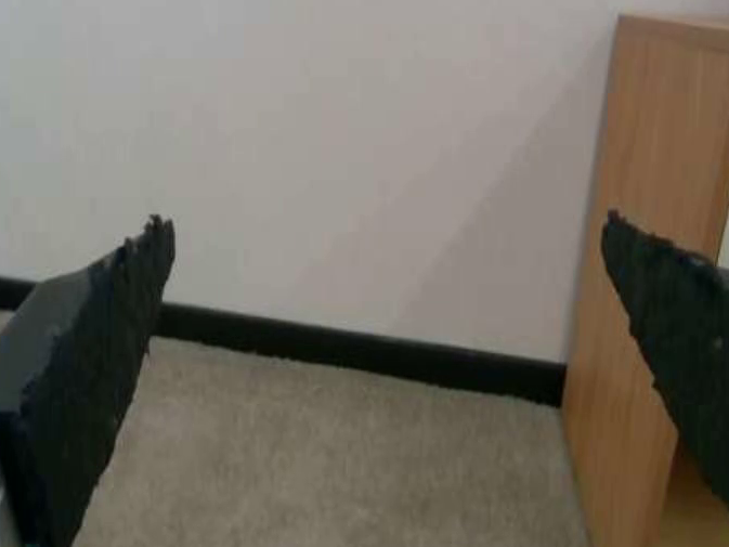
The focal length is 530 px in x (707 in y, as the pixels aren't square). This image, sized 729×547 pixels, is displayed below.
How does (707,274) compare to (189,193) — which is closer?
(707,274)

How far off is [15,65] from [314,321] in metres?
0.561

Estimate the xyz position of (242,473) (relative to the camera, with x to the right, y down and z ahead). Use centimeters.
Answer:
(-15.9, 19.4, 68.6)

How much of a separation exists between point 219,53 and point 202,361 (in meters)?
0.368

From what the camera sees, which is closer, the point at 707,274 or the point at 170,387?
the point at 707,274

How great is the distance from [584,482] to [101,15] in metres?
0.818

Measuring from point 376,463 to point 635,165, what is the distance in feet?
1.355

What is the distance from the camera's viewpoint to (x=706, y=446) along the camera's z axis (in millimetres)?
96

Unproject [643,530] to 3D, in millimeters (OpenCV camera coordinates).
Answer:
(257, 177, 501)

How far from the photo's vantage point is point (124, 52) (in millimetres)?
763

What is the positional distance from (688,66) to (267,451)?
0.579 m

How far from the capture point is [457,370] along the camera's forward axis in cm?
83.0

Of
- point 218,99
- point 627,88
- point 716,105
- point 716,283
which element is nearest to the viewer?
point 716,283

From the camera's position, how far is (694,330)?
98 mm

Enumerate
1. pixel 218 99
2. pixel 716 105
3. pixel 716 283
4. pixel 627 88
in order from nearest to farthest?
pixel 716 283, pixel 716 105, pixel 627 88, pixel 218 99

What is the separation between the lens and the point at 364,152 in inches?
29.54

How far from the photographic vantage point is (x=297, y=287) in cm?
84.2

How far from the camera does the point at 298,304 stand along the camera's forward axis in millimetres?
852

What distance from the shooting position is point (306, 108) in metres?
0.743

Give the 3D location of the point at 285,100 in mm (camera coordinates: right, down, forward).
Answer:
(-114, -186, 745)

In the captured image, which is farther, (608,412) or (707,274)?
(608,412)

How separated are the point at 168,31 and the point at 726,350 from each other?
78.5cm

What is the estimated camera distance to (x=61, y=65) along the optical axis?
0.788 meters
